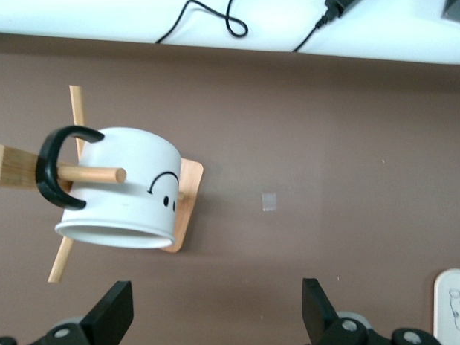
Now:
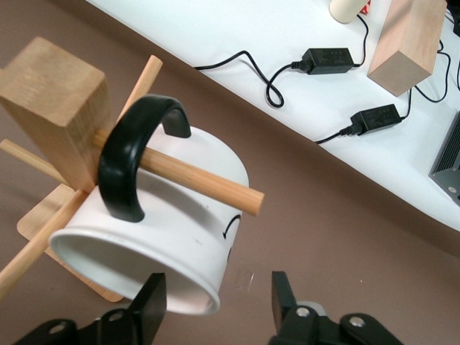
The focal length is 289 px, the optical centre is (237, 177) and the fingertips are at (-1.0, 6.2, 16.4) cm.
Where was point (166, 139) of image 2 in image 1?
[92, 146]
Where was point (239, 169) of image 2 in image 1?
[149, 143]
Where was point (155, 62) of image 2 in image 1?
[74, 89]
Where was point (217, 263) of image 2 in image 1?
[149, 212]
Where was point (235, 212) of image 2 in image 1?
[157, 172]
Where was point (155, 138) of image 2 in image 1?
[85, 150]
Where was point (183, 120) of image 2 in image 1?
[85, 131]
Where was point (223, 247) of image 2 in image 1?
[151, 200]
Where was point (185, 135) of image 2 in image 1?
[100, 138]
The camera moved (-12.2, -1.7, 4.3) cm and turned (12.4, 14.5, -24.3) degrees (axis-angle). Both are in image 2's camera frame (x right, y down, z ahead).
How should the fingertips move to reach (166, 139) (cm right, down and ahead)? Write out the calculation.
Match in image 1: (92, 146)
Lens distortion: small
Without the rotation = (92, 146) rotated by (-12.4, -14.5, 24.3) degrees = (10, 125)
Shift in x = 10 - 166 = -156 px
Pixels from centre = 10 - 237 = -227 px
Depth = (focal length · move right - pixels from centre · move ahead) / shift = (289 · (-12.2) - (-227) · 4.3) / (-156) = (-3525.8 - (-976.1)) / (-156) = -2549.7 / (-156) = 16.3 cm
Right of the camera = (x - centre x) · depth / focal length = (166 - 237) · 16.3 / 289 = -4.0 cm
Down from the camera = (y - centre y) · depth / focal length = (139 - 177) · 16.3 / 289 = -2.1 cm
Offset = (right, down, depth) - fingertips = (-4.0, -2.1, 16.3) - (-1.0, 6.2, 16.4) = (-3.0, -8.3, -0.1) cm
Is that point where the fingertips would close? no
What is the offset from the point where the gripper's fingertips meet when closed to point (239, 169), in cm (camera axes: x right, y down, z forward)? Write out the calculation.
Match in image 1: (149, 143)
Lens distortion: small
Without the rotation = (149, 143) rotated by (-12.4, -14.5, 24.3) degrees = (76, 151)
Shift in x = 76 - 239 = -163 px
Pixels from centre = 76 - 237 = -161 px
Depth = (focal length · move right - pixels from centre · move ahead) / shift = (289 · (-12.2) - (-161) · 4.3) / (-163) = (-3525.8 - (-692.3)) / (-163) = -2833.5 / (-163) = 17.4 cm
Right of the camera = (x - centre x) · depth / focal length = (239 - 237) · 17.4 / 289 = 0.1 cm
Down from the camera = (y - centre y) · depth / focal length = (169 - 177) · 17.4 / 289 = -0.5 cm
Offset = (right, down, depth) - fingertips = (0.1, -0.5, 17.4) - (-1.0, 6.2, 16.4) = (1.1, -6.7, 1.0) cm
Is that point where the fingertips would close? no
